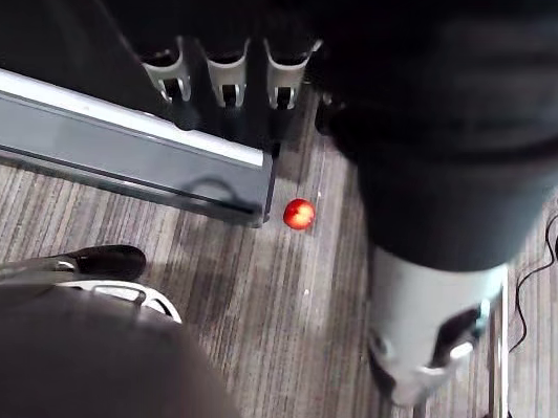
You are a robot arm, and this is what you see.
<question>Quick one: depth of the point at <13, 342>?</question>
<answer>I'd say 14.2 cm.</answer>
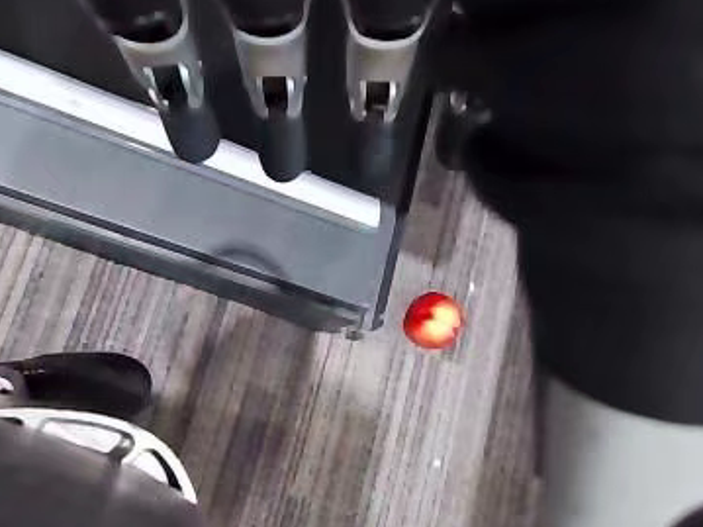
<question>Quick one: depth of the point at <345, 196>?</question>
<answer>I'd say 49.2 cm.</answer>
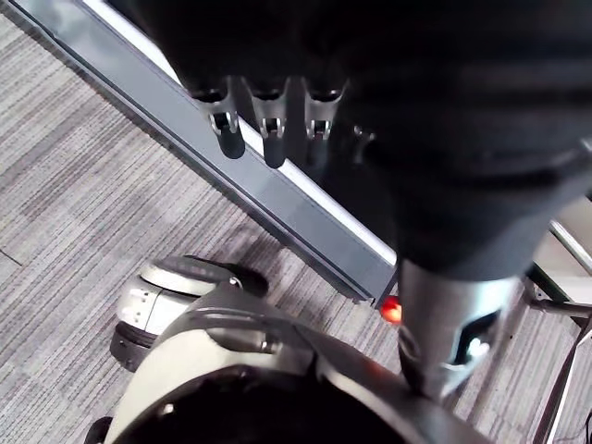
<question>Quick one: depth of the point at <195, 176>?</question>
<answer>I'd say 59.0 cm.</answer>
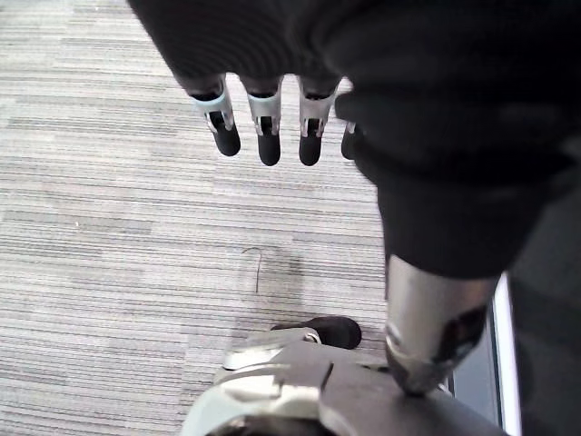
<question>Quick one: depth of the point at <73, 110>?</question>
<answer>I'd say 68.0 cm.</answer>
